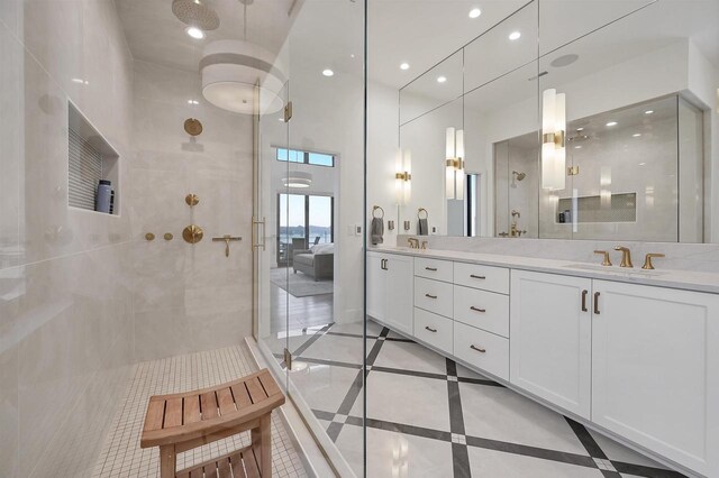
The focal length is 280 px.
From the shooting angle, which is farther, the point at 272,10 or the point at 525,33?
the point at 525,33

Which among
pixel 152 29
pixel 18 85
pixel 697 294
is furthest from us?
pixel 152 29

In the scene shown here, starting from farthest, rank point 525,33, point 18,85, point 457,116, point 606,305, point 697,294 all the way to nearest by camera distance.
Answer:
point 457,116
point 525,33
point 606,305
point 697,294
point 18,85

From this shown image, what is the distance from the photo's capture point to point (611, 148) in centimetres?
184

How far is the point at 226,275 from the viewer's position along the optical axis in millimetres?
2439

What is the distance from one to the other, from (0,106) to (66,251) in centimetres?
57

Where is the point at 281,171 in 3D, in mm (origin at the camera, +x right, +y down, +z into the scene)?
(-568, -494, 2041)

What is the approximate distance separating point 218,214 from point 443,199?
2223 millimetres

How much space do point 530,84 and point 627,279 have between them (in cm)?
170

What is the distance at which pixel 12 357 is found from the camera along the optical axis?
0.69 metres

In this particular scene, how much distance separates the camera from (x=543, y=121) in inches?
85.3

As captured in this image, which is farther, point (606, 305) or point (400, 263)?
point (400, 263)

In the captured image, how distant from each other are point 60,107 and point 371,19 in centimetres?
234

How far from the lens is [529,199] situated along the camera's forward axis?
7.51 ft

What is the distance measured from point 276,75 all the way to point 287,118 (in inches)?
14.4

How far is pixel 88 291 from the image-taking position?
1.25 m

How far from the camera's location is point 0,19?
615mm

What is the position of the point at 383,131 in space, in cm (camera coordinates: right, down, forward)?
(30, -132, 347)

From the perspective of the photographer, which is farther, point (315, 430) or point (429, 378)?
point (429, 378)

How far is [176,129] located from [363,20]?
166 centimetres

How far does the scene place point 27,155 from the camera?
2.45 feet

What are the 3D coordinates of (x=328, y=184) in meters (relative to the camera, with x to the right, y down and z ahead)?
(-0.20, -0.34, 1.78)

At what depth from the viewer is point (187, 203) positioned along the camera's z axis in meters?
2.21
